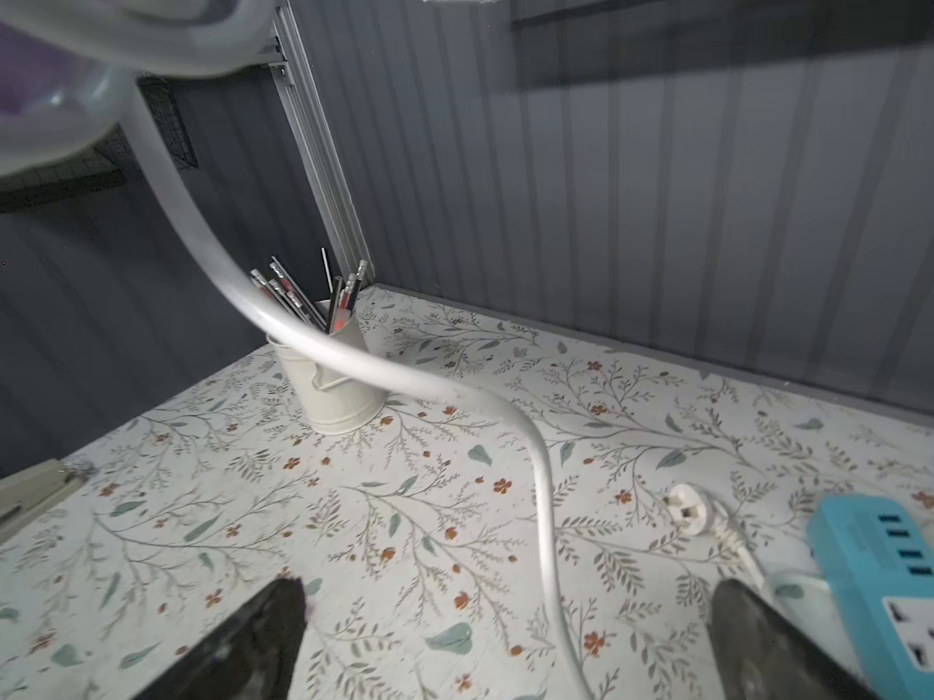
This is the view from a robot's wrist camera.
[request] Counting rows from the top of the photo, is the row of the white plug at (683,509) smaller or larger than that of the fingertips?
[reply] smaller
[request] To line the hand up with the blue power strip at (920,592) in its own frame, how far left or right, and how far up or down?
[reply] right 22.8 cm, then down 12.3 cm
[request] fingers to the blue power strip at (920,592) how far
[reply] 27.6 cm
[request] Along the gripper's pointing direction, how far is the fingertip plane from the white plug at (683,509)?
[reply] 17.8 cm
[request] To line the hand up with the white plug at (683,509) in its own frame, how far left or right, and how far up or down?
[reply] right 13.1 cm, then down 14.7 cm
